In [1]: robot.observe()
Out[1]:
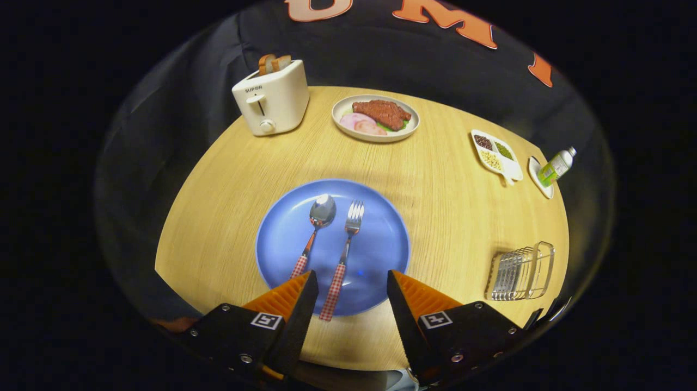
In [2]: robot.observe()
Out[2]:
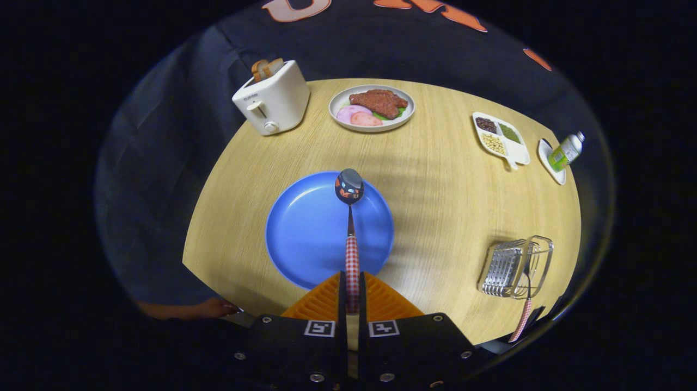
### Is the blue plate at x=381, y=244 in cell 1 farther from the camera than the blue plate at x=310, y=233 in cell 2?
No.

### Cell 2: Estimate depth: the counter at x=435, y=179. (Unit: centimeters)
28.0

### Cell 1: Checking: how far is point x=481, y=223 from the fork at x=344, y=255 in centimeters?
23.3

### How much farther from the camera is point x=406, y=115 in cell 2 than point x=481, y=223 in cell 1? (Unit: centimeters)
9.4

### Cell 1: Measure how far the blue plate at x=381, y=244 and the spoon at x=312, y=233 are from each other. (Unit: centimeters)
9.1

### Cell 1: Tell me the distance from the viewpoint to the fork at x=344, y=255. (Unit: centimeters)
21.7

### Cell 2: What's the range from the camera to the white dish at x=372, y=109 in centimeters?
35.0

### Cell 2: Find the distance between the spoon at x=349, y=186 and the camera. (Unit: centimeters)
20.2

